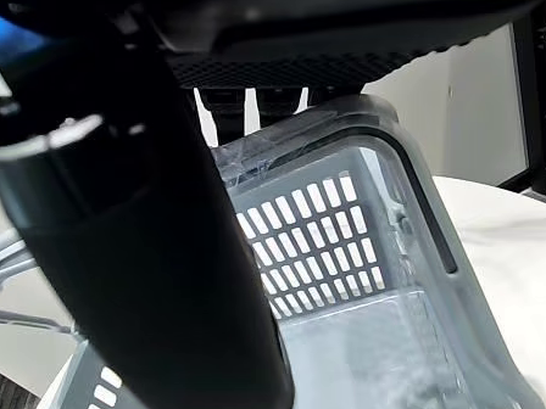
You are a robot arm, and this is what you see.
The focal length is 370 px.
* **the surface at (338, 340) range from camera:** 40 cm
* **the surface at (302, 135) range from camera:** 11 cm
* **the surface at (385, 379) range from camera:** 36 cm
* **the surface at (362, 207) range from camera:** 33 cm
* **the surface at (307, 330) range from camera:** 42 cm
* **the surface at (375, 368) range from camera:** 37 cm
